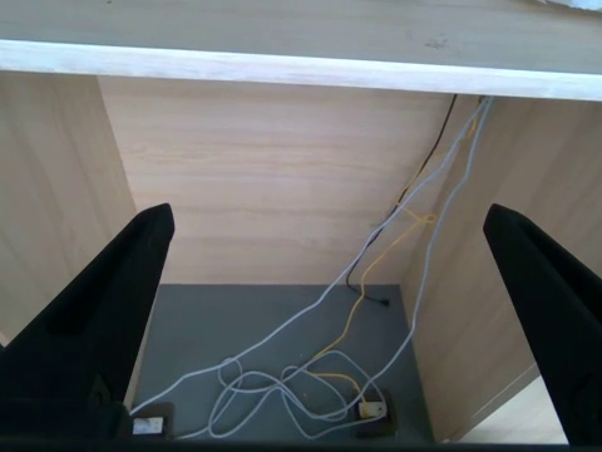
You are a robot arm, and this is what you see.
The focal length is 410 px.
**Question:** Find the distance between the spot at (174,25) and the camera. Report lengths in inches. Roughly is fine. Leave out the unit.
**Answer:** 10

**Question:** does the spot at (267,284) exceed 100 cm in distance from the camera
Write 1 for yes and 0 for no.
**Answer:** 1

